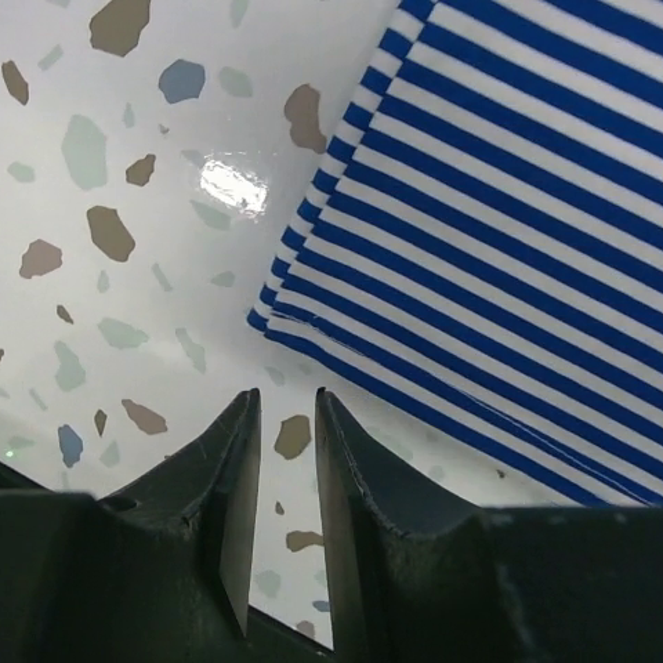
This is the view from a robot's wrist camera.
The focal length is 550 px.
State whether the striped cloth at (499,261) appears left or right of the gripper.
right
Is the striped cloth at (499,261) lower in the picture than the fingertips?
no
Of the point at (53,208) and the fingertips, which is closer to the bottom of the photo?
the fingertips
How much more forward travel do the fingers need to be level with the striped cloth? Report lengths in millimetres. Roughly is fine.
37
